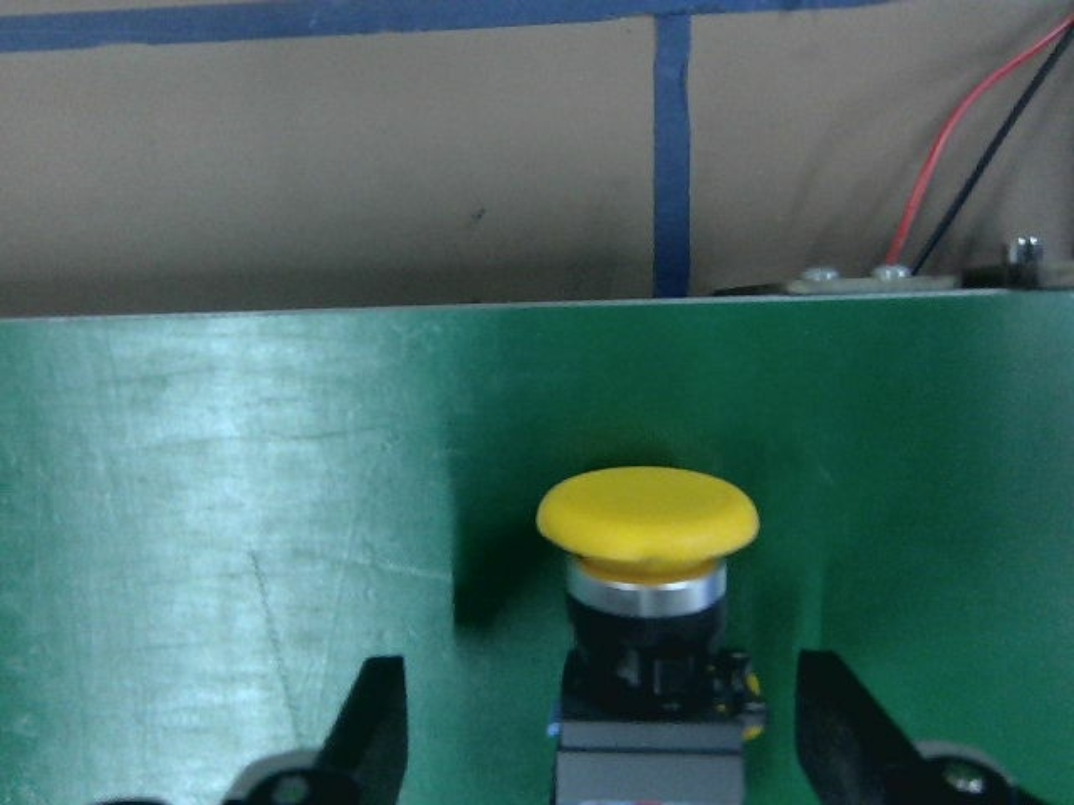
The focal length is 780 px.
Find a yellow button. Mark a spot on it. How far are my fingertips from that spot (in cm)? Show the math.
Where the fingertips would meet: at (597, 683), depth ~ 16.0 cm
Yellow button: at (640, 524), depth ~ 14.0 cm
Forward = object depth - fingertip depth = 14.0 - 16.0 = -2.0 cm
Right of the fingertips ~ 0.6 cm
Down from the fingertips ~ -3.6 cm
Distance = sqrt(forward**2 + right**2 + down**2) = sqrt((-2.0)**2 + 0.6**2 + (-3.6)**2) = 4.2 cm
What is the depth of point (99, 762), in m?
0.177
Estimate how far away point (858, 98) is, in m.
0.218
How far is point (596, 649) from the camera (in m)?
0.144
